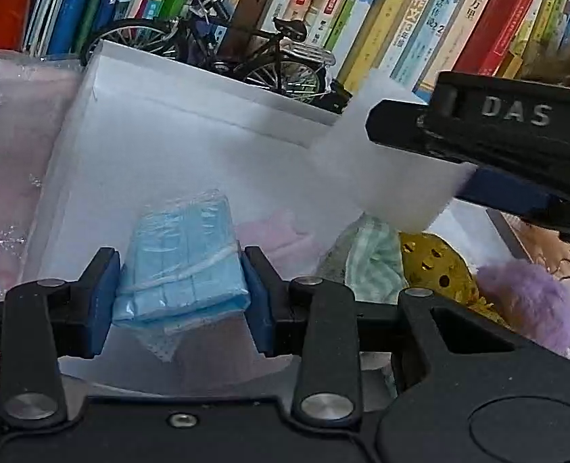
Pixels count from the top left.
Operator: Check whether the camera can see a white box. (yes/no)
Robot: yes
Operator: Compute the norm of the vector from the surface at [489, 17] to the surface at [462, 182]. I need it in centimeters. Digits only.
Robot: 24.8
